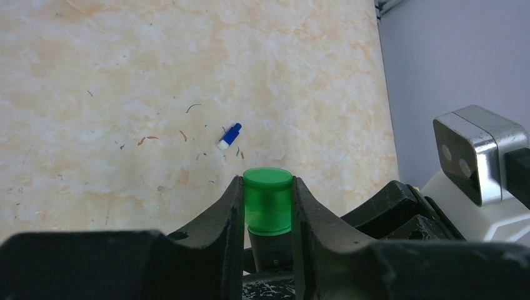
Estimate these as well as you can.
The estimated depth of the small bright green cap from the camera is 137 millimeters.
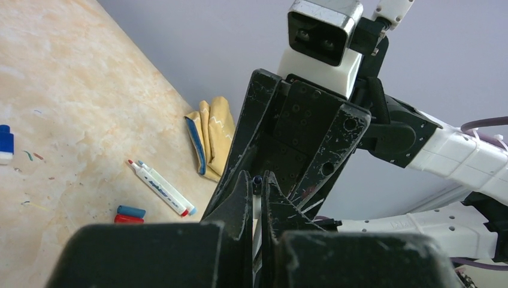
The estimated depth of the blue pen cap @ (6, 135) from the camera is 246 millimeters.
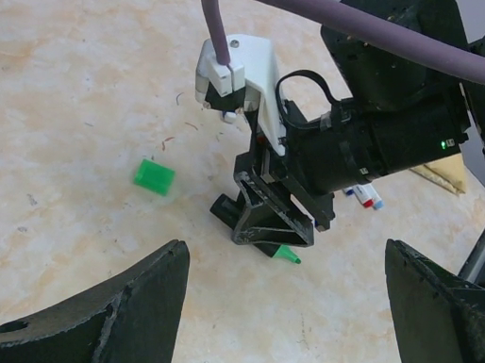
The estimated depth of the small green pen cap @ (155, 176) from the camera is 359 millimeters.
